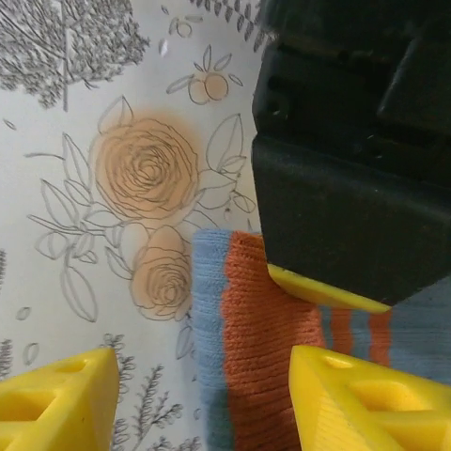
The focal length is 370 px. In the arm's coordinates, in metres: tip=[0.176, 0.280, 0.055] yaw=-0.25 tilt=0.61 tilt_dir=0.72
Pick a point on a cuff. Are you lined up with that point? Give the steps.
Cuff: at (272, 357)
Where the gripper would land if lowered vertically: (159, 330)
Gap right in the image ≈ 0.035 m
Gap up in the image ≈ -0.009 m
Image right, in the arm's axes = (cos(yaw), sin(yaw)) = (cos(-0.25), sin(-0.25)) = (0.969, -0.247)
Image up, in the arm's axes = (-sin(yaw), cos(yaw)) = (0.247, 0.969)
Move = gap right * image right + gap up * image up = 0.035 * (0.969, -0.247) + (-0.009) * (0.247, 0.969) = (0.032, -0.017) m
Goal = tip + move = (0.176, 0.280) + (0.032, -0.017) = (0.208, 0.263) m
Distance to move = sqrt(0.032^2 + (-0.017)^2) = 0.036 m
Lined up (within 0.02 m)? 0.036 >= 0.02, so no
